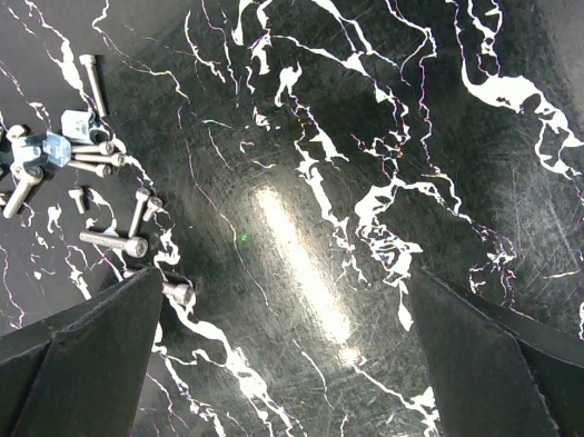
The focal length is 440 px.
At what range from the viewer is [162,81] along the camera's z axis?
0.802 feet

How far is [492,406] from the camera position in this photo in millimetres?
90

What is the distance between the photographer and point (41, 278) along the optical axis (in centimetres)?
31.8

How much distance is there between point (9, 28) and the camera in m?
0.263

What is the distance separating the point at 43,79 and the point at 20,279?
0.154 m

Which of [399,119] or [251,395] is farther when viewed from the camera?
[251,395]

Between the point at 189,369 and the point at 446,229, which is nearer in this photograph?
the point at 446,229

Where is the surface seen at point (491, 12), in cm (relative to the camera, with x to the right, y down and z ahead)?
(8.7, -9.0, 19.1)

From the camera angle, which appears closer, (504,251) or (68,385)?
(68,385)

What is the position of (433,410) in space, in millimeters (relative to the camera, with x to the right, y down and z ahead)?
(84, 115, 258)

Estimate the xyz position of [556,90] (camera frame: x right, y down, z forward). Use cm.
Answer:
(11.7, -5.7, 19.2)

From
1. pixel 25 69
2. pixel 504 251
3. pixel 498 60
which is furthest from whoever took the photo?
pixel 25 69

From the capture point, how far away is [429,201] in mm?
222

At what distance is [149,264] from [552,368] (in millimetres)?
255

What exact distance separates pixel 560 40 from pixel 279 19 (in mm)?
127

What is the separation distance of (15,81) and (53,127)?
3.8 cm

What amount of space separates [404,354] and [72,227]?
23.1 cm

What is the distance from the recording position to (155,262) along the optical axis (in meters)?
0.284

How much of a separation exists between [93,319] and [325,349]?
0.620 ft

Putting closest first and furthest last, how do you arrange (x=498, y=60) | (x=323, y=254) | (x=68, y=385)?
1. (x=68, y=385)
2. (x=498, y=60)
3. (x=323, y=254)

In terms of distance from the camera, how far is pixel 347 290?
0.822 feet

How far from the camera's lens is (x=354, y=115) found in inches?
8.67

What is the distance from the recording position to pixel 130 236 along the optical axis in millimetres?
278
